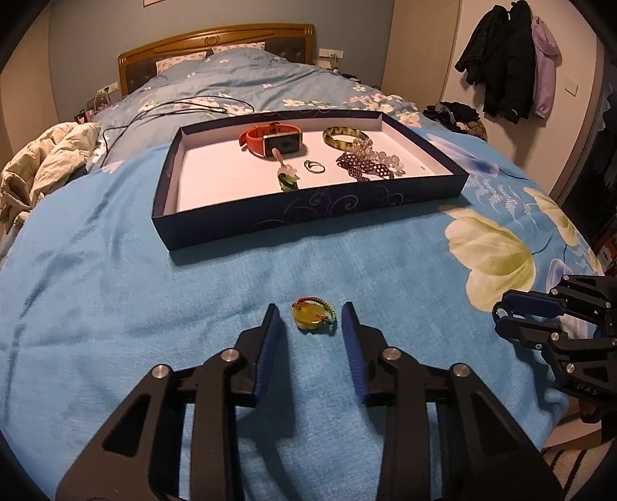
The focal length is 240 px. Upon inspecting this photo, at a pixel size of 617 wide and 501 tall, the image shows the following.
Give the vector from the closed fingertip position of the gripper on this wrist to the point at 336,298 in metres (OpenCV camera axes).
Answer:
(0.017, -0.005, 0.010)

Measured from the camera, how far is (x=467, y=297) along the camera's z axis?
0.474 ft

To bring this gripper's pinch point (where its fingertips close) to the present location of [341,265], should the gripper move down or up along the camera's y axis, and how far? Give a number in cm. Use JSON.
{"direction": "up", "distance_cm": 2.4}

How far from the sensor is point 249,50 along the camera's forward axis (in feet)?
4.405

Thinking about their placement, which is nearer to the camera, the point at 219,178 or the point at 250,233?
the point at 250,233

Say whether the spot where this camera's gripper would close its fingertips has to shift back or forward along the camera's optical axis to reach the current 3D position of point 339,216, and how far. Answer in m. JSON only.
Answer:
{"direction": "forward", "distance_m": 0.057}

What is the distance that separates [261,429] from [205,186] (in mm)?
201

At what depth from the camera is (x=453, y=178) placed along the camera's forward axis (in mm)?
200

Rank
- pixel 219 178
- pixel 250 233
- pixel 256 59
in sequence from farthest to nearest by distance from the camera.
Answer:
pixel 256 59
pixel 219 178
pixel 250 233

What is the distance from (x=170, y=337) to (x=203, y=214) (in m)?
0.080

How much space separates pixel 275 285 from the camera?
0.468 feet

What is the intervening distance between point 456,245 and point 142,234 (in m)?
0.266

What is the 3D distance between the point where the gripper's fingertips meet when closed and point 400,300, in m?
0.059

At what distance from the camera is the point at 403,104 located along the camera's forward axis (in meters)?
0.725

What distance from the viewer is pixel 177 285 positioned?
135 millimetres

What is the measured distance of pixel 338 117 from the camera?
0.995 ft

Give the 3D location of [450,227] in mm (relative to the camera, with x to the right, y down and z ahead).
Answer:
(131, -20, 192)

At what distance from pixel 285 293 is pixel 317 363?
0.046 metres

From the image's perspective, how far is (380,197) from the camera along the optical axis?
7.37 inches

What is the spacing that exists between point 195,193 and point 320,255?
130 millimetres

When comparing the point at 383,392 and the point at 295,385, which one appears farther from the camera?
the point at 295,385

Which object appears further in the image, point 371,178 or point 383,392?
point 371,178

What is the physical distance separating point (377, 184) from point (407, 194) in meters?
0.040

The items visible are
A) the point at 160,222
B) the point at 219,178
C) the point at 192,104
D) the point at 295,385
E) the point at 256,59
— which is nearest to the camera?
the point at 295,385

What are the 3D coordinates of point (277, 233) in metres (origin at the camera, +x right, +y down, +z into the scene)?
(-0.023, -0.012, 0.171)

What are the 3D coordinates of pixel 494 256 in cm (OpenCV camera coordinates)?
(17.3, 0.7, 17.3)

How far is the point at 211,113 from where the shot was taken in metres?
0.498
